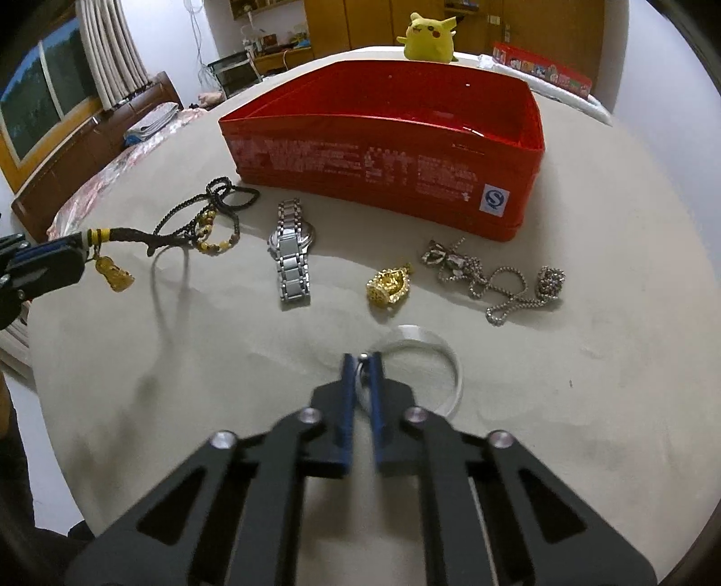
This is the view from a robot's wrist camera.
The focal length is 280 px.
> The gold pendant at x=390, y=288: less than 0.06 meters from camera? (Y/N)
N
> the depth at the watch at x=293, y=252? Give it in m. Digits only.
0.160
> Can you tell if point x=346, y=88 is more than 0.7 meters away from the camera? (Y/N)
N
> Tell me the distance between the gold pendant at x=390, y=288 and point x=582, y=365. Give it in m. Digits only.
0.116
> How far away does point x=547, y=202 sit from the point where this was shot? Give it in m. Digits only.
0.180
